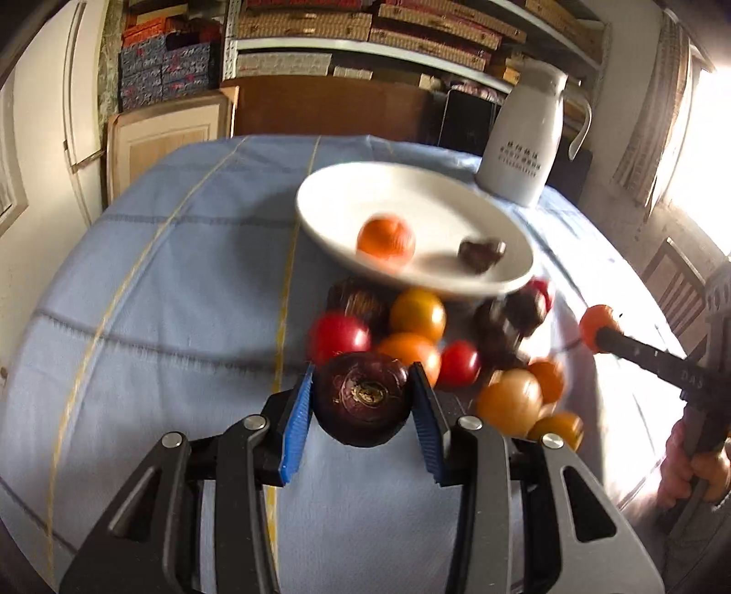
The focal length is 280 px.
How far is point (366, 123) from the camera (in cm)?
101.1
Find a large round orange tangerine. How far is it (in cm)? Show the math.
Pixel: (387, 238)
Edge pixels: (361, 228), (414, 246)
Span in the image = √((414 − 361)² + (246 − 228)²) = 56 px
Actual span ≈ 4.3 cm
Depth = focal length × actual span ÷ span in the image = 280 × 4.3 ÷ 56 = 21.5 cm
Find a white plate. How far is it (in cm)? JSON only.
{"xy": [338, 197], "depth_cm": 31.0}
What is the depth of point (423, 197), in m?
0.357
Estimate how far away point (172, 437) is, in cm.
6.1
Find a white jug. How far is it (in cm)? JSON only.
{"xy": [524, 139], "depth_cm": 37.5}
